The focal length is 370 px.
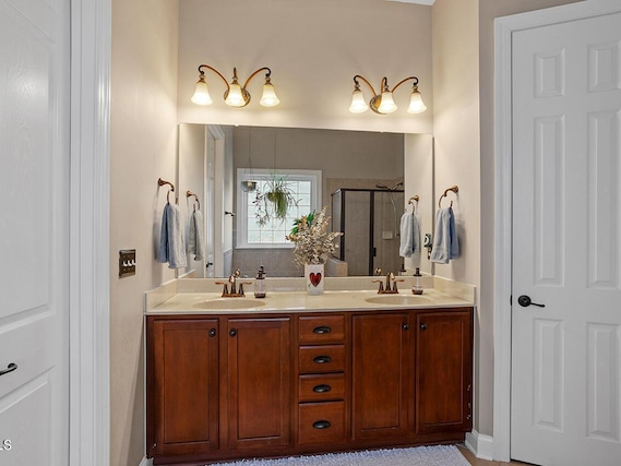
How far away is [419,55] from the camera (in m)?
2.85

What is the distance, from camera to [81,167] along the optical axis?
1540 mm

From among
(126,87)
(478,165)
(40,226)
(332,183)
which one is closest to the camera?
(40,226)

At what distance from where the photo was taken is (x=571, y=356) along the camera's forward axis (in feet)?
6.52

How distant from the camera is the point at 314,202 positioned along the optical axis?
9.36 feet

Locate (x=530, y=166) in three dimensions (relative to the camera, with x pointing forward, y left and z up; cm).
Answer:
(209, -127, 38)

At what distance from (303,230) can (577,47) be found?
1.97m

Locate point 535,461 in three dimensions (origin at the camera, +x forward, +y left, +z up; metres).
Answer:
(2.06, -1.28, -1.29)

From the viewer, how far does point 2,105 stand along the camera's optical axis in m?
1.19

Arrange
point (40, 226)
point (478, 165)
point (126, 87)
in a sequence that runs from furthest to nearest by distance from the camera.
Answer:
point (478, 165), point (126, 87), point (40, 226)

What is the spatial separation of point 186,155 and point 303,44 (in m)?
1.20

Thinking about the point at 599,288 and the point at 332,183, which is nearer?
the point at 599,288

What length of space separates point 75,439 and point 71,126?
126cm

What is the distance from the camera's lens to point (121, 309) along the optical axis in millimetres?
1798

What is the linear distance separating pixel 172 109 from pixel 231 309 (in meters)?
1.43

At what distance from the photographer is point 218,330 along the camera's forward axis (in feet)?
6.96

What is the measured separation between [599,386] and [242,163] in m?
2.62

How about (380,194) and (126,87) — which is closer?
(126,87)

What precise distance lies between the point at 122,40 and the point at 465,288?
2331 millimetres

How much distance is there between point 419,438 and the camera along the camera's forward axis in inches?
89.2

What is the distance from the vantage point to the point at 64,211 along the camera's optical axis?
1.52 meters

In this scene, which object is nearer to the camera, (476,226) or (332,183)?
(476,226)

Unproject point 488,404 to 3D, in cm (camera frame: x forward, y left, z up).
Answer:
(217, -106, -102)
